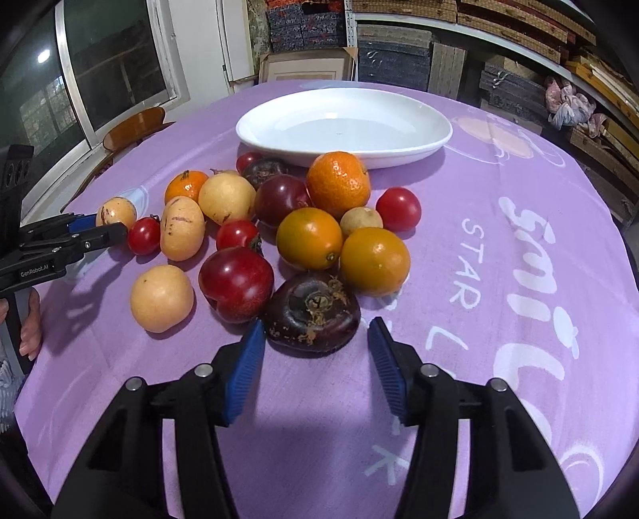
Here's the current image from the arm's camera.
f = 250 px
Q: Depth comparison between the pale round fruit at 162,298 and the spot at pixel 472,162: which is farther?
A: spot at pixel 472,162
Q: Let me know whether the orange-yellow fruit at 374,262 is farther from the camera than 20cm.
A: no
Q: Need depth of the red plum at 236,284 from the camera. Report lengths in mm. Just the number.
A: 115
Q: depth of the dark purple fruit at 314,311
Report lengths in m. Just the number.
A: 0.115
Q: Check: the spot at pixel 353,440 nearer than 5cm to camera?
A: no
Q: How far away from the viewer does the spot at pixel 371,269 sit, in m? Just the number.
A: 0.121
